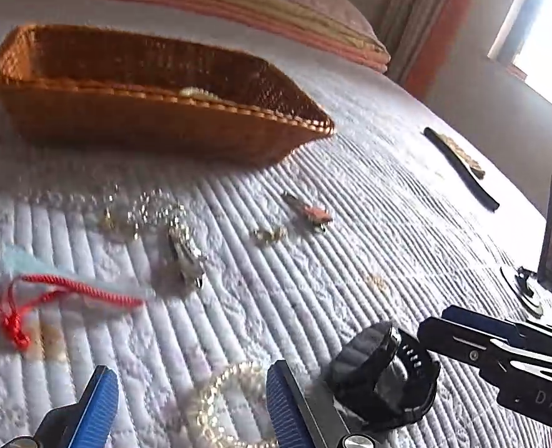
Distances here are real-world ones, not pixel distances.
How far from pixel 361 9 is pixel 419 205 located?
7.110 ft

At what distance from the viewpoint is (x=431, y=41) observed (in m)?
1.901

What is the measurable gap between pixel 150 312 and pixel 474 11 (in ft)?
7.754

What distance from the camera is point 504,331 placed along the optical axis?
206 millimetres

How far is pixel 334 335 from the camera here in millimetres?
226

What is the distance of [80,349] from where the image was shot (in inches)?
5.88

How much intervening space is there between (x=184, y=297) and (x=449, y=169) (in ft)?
2.242

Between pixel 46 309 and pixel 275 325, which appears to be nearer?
pixel 46 309

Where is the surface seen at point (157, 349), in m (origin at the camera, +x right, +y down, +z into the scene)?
(-0.055, 0.059, 0.169)

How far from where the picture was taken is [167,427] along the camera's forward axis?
0.461ft

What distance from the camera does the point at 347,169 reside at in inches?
17.26

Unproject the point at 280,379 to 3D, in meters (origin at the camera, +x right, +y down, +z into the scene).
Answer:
(0.002, 0.044, 0.103)

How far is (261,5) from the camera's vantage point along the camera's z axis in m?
1.195

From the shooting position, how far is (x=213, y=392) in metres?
0.163

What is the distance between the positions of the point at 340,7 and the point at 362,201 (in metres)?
1.352

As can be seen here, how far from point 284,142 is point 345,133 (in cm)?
25.3

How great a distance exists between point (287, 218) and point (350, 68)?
1.125 meters

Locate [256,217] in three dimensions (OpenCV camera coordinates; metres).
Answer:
(-0.014, -0.005, 0.287)

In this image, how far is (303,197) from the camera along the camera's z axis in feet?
1.141

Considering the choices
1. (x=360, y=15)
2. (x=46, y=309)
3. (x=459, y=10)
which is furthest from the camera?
(x=459, y=10)

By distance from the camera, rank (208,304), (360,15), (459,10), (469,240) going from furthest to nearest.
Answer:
(459,10) > (360,15) > (469,240) > (208,304)

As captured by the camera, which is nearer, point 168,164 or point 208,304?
point 208,304

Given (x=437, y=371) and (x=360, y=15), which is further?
(x=360, y=15)
